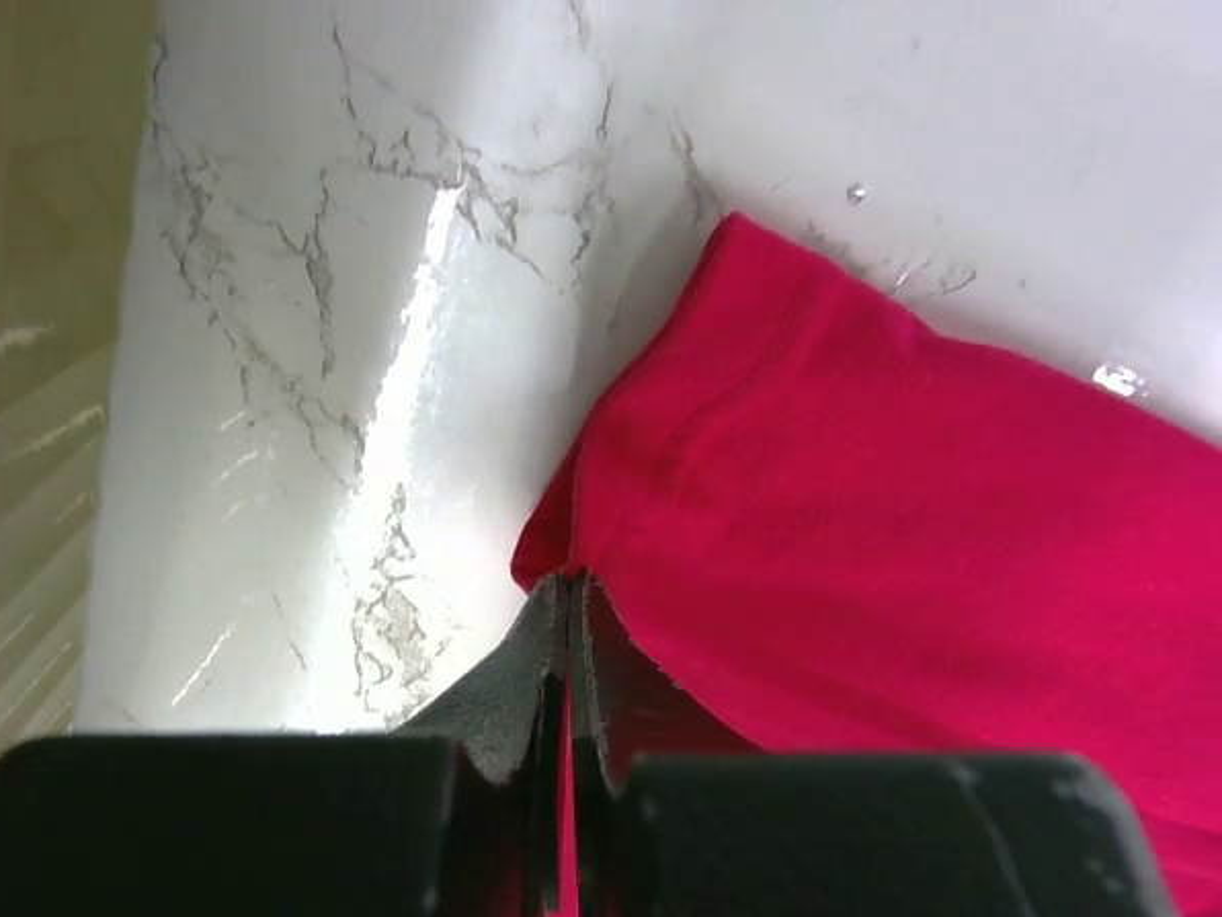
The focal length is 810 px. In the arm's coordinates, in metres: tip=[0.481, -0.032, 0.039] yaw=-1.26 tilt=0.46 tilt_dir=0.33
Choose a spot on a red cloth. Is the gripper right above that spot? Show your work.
Red cloth: pixel (878, 532)
Going straight down, the gripper lands at: (570, 553)
Gap right in the picture ≈ 0.061 m
Gap up in the picture ≈ 0.006 m
Picture right, in the arm's axes = (cos(yaw), sin(yaw)) = (cos(-1.26), sin(-1.26)) = (0.306, -0.952)
Picture up, in the arm's axes = (-sin(yaw), cos(yaw)) = (0.952, 0.306)
Move = gap right × picture right + gap up × picture up = 0.061 × (0.306, -0.952) + 0.006 × (0.952, 0.306) = (0.024, -0.056) m
New position = tip + move = (0.481, -0.032) + (0.024, -0.056) = (0.505, -0.088) m
Distance to move = √(0.024² + (-0.056)²) = 0.061 m
Lined up (within 0.02 m)? 0.061 ≥ 0.02, so no
